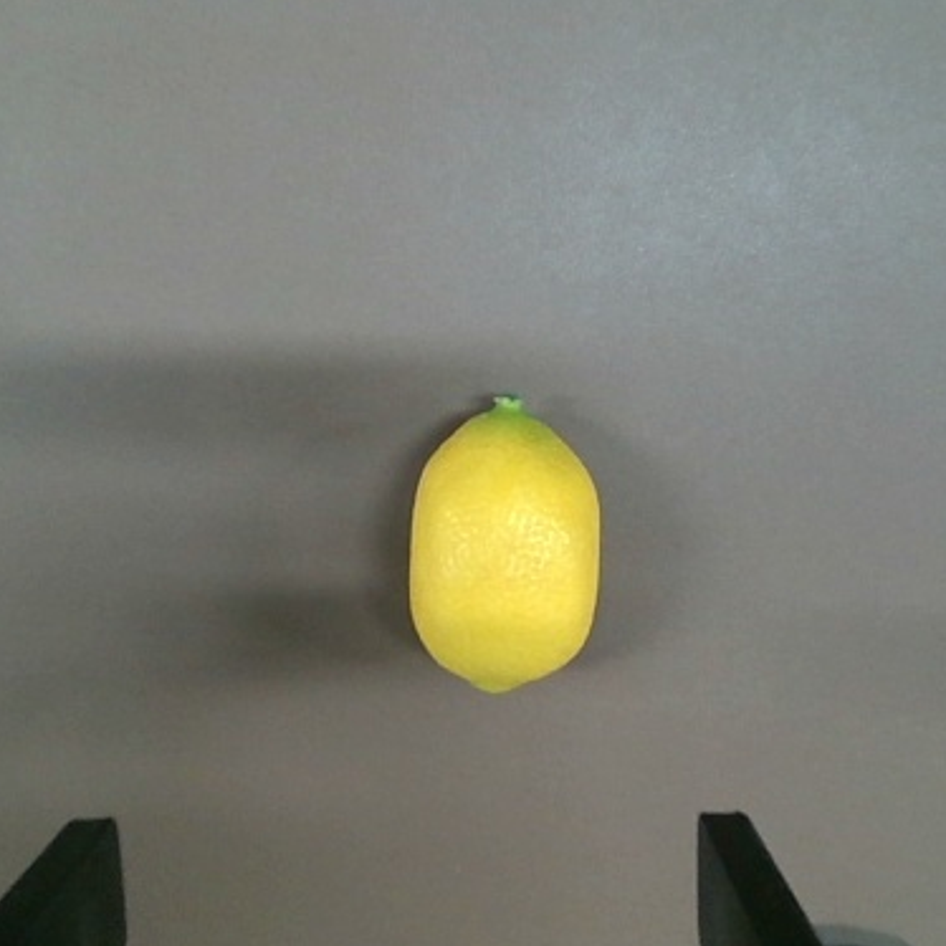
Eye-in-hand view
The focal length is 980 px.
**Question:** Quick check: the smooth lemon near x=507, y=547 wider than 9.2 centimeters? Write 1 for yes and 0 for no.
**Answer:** 0

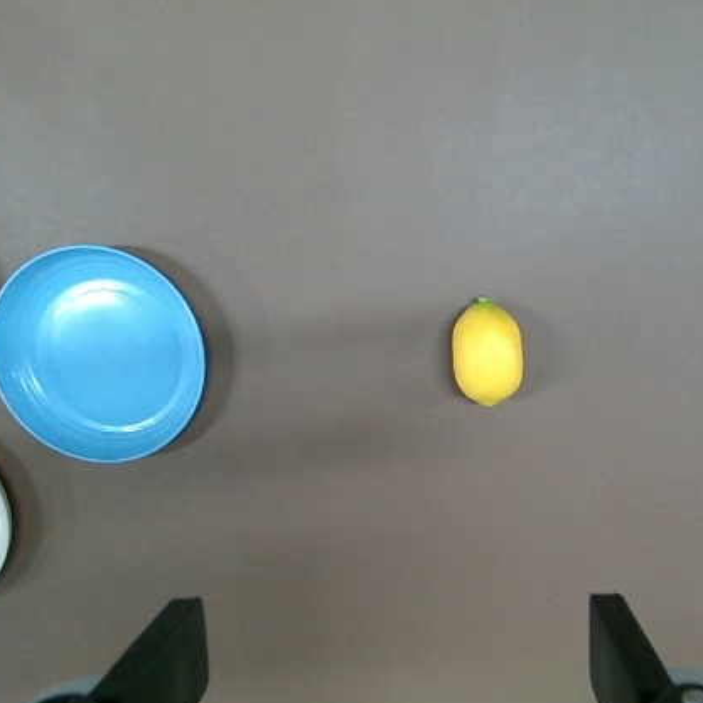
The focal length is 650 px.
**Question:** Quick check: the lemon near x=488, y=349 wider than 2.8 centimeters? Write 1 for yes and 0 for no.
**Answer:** 1

